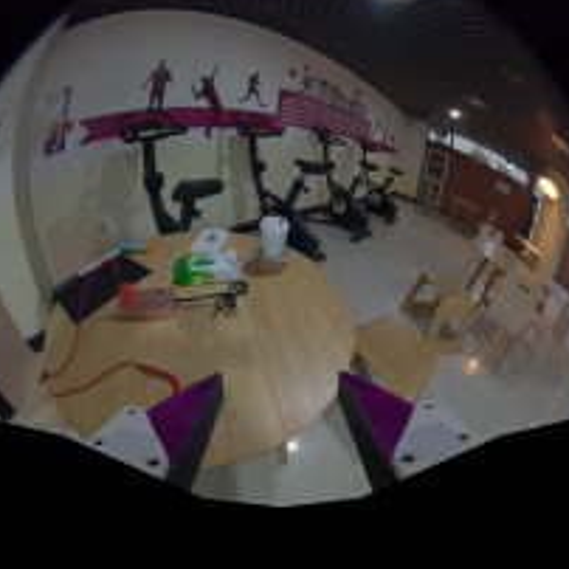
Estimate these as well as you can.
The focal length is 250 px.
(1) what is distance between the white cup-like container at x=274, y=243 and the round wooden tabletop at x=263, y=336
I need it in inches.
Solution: 12.4 in or so.
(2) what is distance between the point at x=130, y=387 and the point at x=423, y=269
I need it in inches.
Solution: 128.2 in or so.
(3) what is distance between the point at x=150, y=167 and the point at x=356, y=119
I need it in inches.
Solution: 152.2 in or so.
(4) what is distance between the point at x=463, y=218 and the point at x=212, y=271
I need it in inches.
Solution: 308.5 in or so.
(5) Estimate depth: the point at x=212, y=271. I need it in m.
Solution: 0.686 m from the camera.
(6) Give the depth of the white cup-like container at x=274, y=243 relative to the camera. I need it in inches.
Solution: Approximately 29.5 in.
